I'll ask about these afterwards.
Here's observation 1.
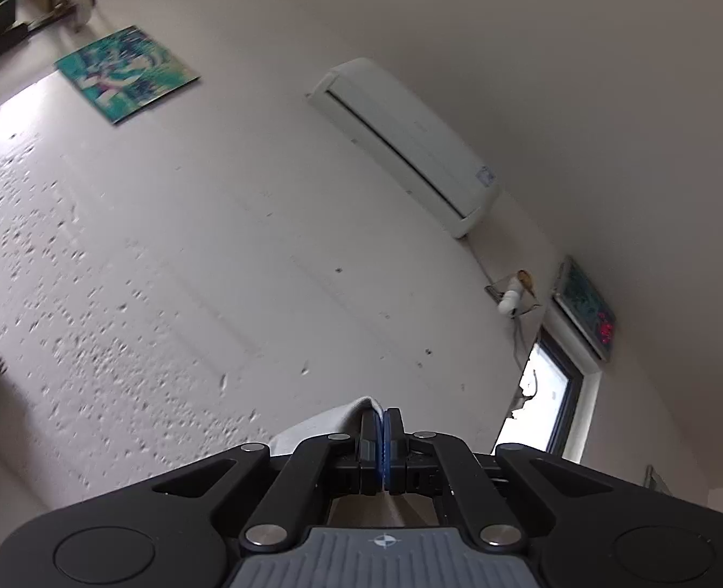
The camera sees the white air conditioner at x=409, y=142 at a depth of 4.7 ft.
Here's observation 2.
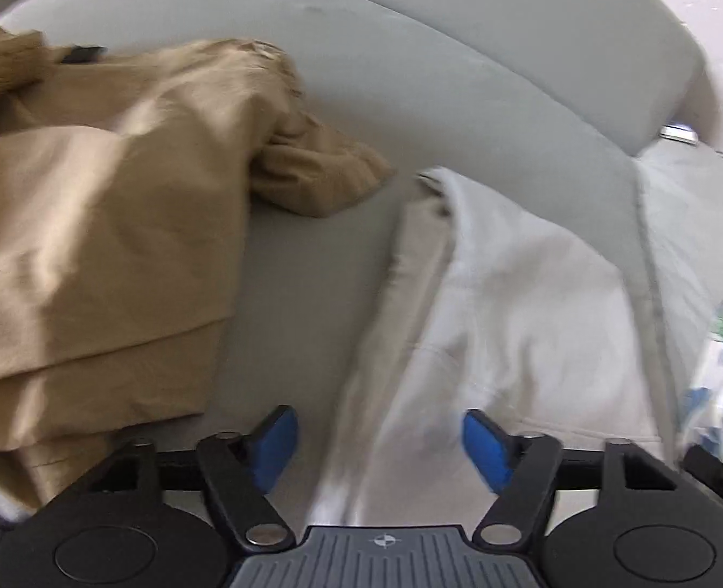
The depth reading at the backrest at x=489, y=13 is 1.4 ft.
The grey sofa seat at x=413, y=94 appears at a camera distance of 1.0 ft.
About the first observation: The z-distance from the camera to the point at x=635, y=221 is 4.8 ft.
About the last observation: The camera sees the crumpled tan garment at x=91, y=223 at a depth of 0.3 ft.
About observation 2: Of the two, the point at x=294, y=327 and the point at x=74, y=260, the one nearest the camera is the point at x=74, y=260.
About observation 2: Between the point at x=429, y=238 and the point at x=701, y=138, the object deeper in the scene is the point at x=701, y=138.
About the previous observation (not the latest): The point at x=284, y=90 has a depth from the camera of 4.8 ft.
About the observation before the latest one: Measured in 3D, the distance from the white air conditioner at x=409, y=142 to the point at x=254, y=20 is 3.4 ft.
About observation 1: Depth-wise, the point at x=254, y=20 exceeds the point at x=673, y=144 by 1.3 ft.
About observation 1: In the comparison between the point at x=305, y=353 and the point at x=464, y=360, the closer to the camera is the point at x=305, y=353.
